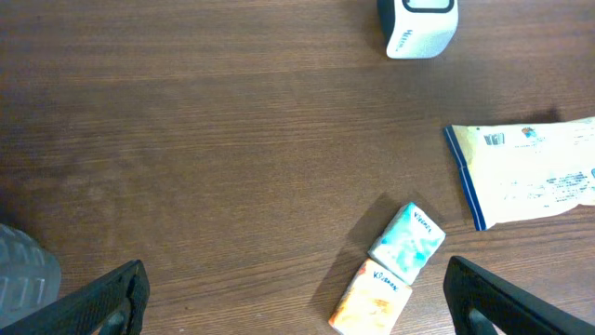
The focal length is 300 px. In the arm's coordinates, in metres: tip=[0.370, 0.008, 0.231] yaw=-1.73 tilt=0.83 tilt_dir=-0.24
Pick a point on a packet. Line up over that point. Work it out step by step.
Packet: pixel (525, 163)
Going straight down, the gripper lands at: (275, 281)
Offset right in the picture ~ 0.310 m
Offset up in the picture ~ 0.143 m
Picture right, in the arm's axes = (cos(yaw), sin(yaw)) = (cos(-1.73), sin(-1.73)) = (-0.159, -0.987)
Picture up, in the arm's axes = (-sin(yaw), cos(yaw)) = (0.987, -0.159)
Move = offset right * picture right + offset up * picture up = 0.310 * (-0.159, -0.987) + 0.143 * (0.987, -0.159) = (0.092, -0.329) m
New position = tip + move = (0.370, 0.008) + (0.092, -0.329) = (0.462, -0.321) m
Length of the move = sqrt(0.092**2 + (-0.329)**2) = 0.342 m
Already lined up (within 0.02 m)? 0.342 >= 0.02, so no
